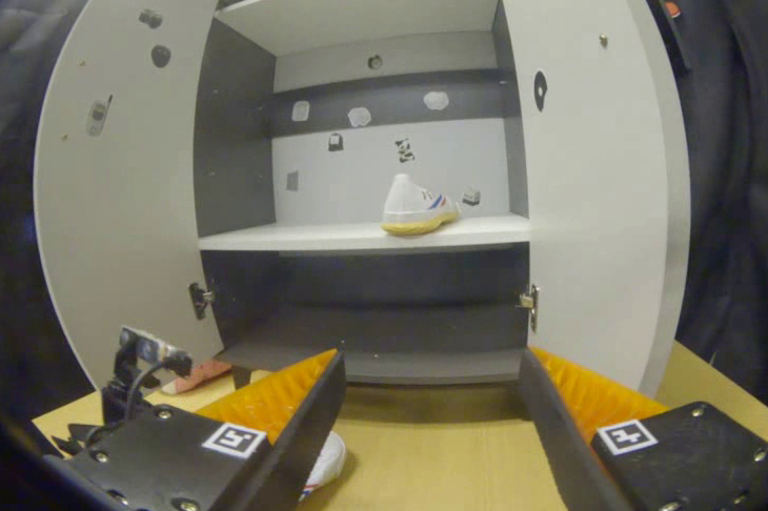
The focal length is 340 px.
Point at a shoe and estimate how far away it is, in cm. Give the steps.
Position in the image: (418, 210)
Edges: (387, 198), (438, 226)
Size in pixels = √((438 − 387)² + (226 − 198)²) = 58 px
Actual size ≈ 7.3 cm
Distance from the camera = focal length × actual size ÷ size in pixels = 340 × 7.3 ÷ 58 = 42.8 cm
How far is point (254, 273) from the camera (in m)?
0.580
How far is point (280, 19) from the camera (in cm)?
50.6
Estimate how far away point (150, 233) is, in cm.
32.8
